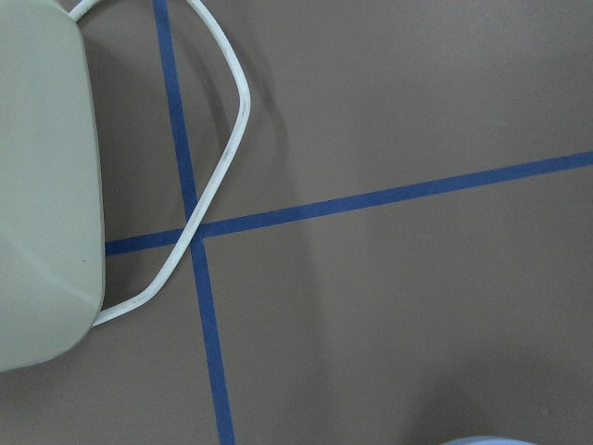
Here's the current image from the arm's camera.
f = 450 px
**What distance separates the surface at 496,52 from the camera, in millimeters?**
331 millimeters.

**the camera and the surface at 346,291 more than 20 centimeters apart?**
Yes.

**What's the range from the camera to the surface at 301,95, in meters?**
0.324 meters.

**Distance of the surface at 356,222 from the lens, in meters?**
0.309 meters.

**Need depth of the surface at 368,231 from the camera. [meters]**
0.308 meters.

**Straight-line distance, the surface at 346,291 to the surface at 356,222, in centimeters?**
4.7 centimeters.

